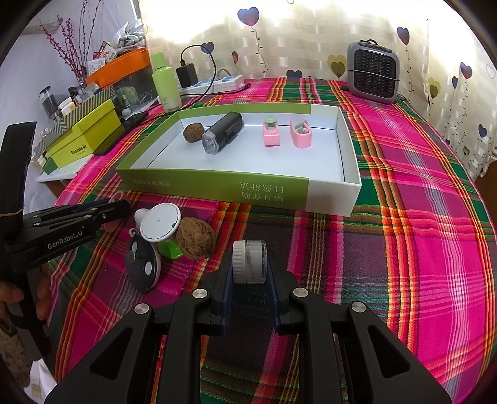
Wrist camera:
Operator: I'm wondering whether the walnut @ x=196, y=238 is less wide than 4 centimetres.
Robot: Yes
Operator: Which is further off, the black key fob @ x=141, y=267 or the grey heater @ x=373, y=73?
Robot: The grey heater is more distant.
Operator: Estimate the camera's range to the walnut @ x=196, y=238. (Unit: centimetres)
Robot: About 11.8 centimetres from the camera.
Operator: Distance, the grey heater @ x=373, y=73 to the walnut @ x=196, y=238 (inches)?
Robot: Just about 16.9 inches.
